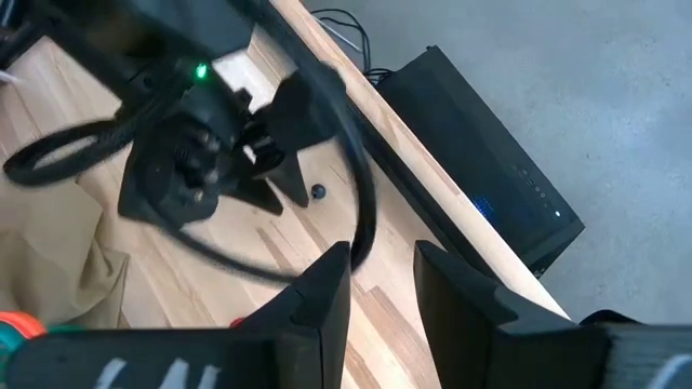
In camera coordinates, the point at [11, 77] has a depth of 46.2 centimeters.
In camera coordinates, the point at [151, 62] has a depth of 18.8 centimeters.
In camera coordinates, the point at [469, 139] has a depth of 68.3 centimeters.
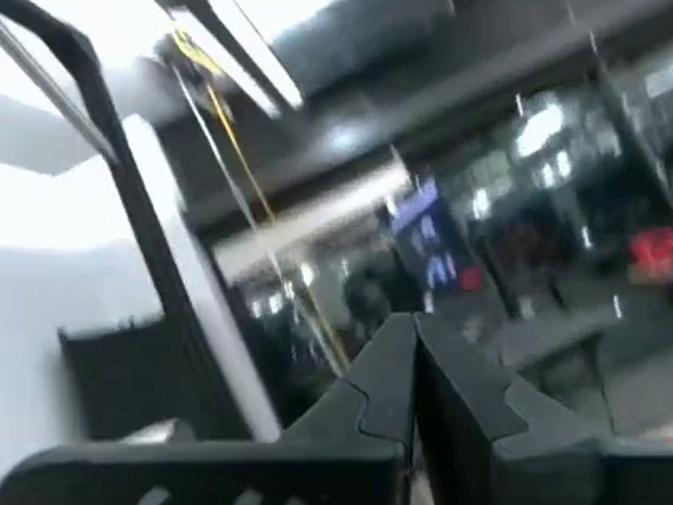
In camera coordinates, the point at [274, 127] has a depth of 403.9 centimeters.
In camera coordinates, the point at [99, 414] has a depth of 324.4 centimeters.
In camera coordinates, the point at [312, 373] has a depth of 426.6 centimeters.
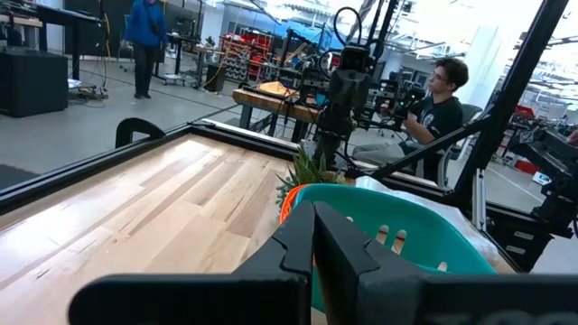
In camera coordinates, the point at [280, 112] has a depth of 172.5 centimeters.
In camera coordinates, the point at [46, 118] has a depth of 281.9 centimeters.
In camera coordinates, the point at [386, 243] has a depth of 42.0 centimeters.
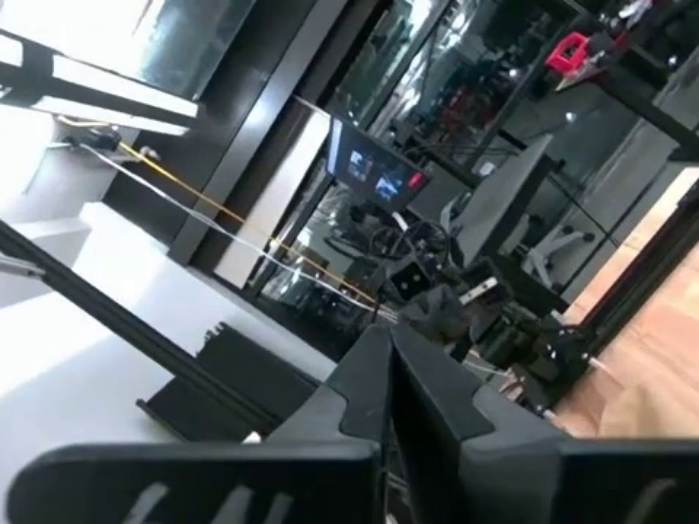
In camera coordinates, the point at [586, 401] has a depth of 68.0 centimeters.
In camera coordinates, the point at [258, 69] has a depth of 363.9 centimeters.
In camera coordinates, the point at [236, 80] has a depth of 366.4 centimeters.
